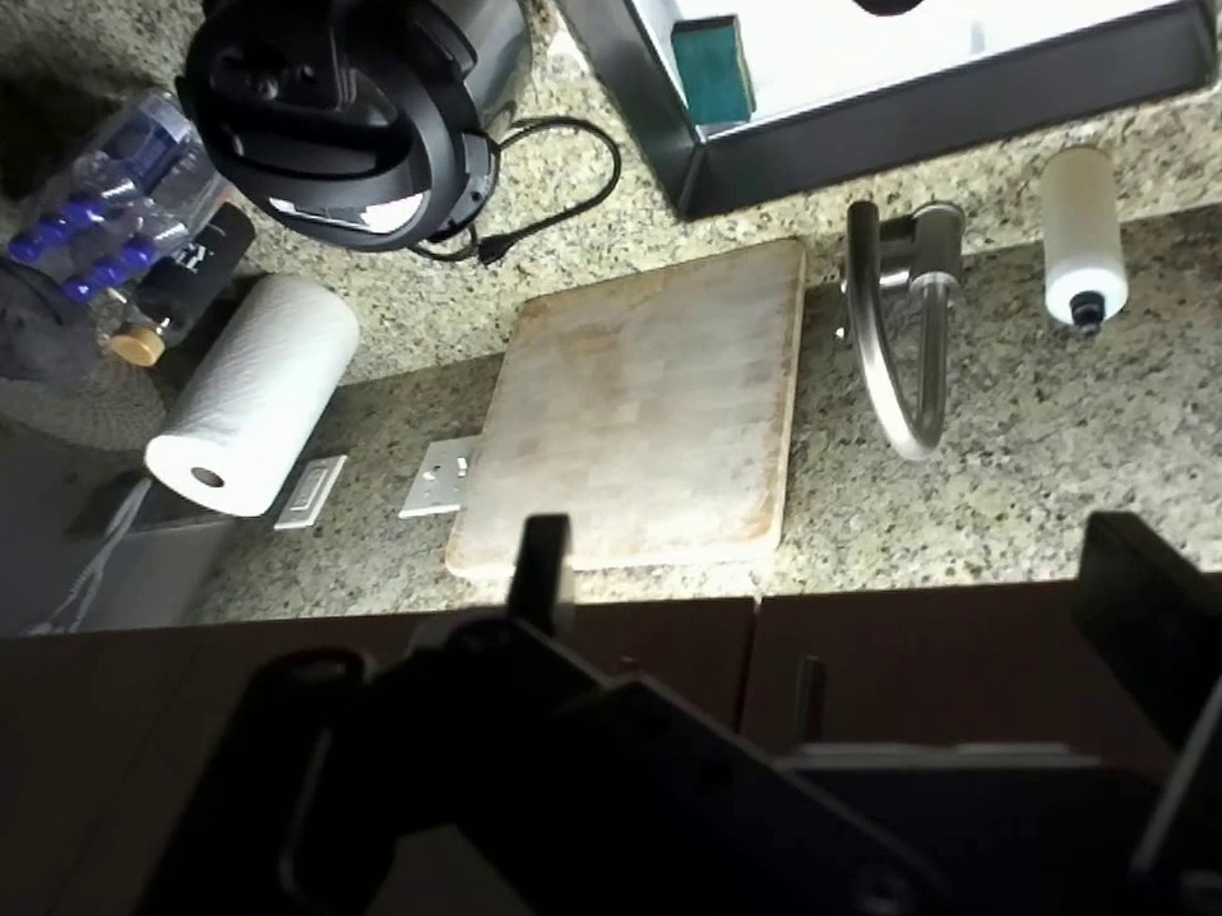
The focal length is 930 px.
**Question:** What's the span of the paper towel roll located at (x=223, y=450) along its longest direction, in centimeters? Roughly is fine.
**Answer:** 32 centimeters.

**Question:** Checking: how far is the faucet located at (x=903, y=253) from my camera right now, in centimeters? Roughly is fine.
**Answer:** 94 centimeters.

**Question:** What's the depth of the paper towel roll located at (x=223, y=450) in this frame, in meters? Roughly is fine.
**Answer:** 1.10 meters.

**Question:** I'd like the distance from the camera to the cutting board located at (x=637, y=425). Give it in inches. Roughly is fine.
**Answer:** 38 inches.

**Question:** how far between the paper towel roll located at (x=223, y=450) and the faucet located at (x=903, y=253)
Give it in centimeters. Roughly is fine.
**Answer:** 80 centimeters.

